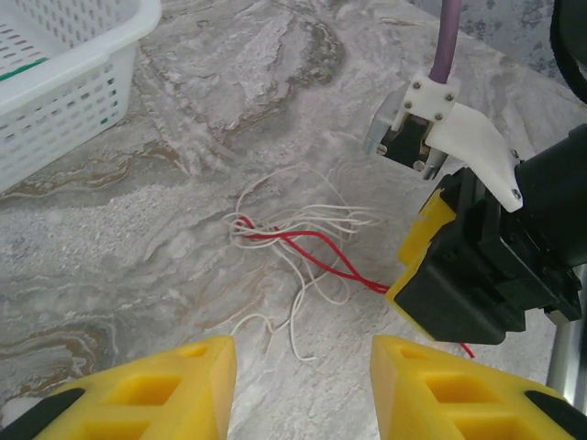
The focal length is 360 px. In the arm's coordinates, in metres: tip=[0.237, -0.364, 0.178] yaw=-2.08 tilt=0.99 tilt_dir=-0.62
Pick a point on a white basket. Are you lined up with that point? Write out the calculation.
White basket: at (64, 100)
Going straight down, the gripper lands at: (259, 400)
Offset right in the picture ≈ -0.138 m
Offset up in the picture ≈ 0.160 m
Picture right, in the arm's axes = (cos(yaw), sin(yaw)) = (cos(-2.08), sin(-2.08)) = (-0.487, -0.873)
Picture up, in the arm's axes = (-sin(yaw), cos(yaw)) = (0.873, -0.487)
Move = offset right · picture right + offset up · picture up = -0.138 · (-0.487, -0.873) + 0.160 · (0.873, -0.487) = (0.207, 0.043) m
Target = tip + move = (0.237, -0.364) + (0.207, 0.043) = (0.444, -0.321) m
Distance to move = √(0.207² + 0.043²) = 0.211 m
Lined up (within 0.02 m)? 0.211 ≥ 0.02, so no
